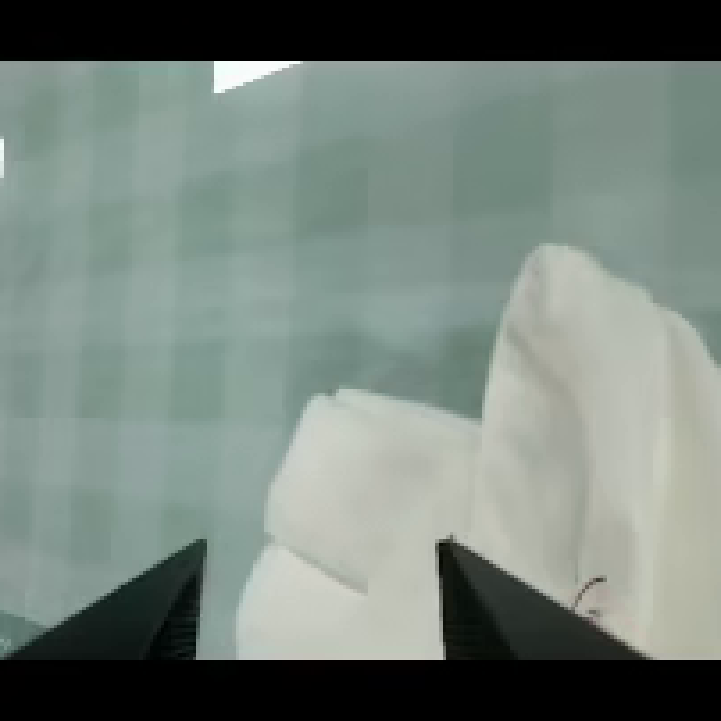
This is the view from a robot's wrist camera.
- Distance of the surface at (255, 390) relative to the surface at (212, 123)?
- about 14.2 centimetres
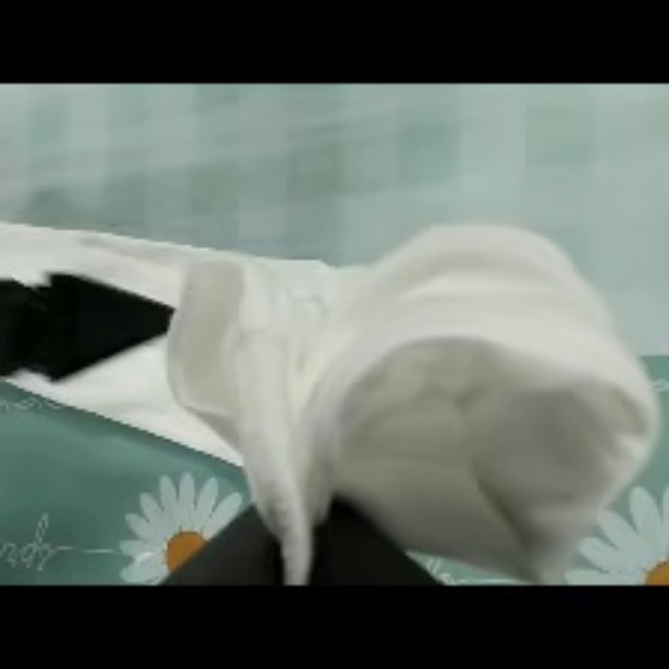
- Distance of the surface at (49, 111) relative to the surface at (186, 132)?
- about 14.2 centimetres
